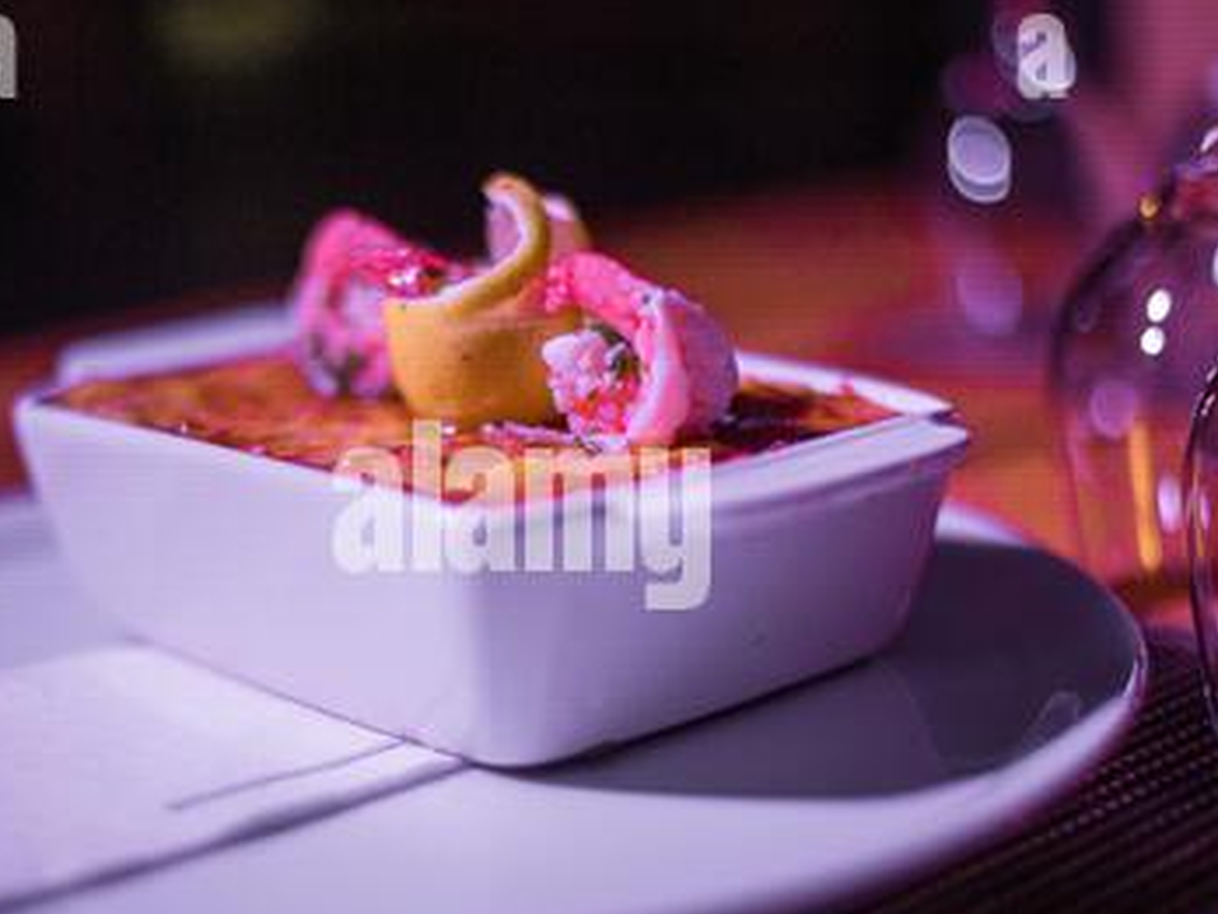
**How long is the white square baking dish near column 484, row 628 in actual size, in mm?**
132

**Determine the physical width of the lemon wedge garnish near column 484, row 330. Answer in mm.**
28

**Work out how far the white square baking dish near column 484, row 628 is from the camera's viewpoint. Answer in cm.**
43.1

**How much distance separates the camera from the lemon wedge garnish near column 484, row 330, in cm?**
47.8

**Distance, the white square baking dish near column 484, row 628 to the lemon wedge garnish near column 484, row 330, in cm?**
6.6

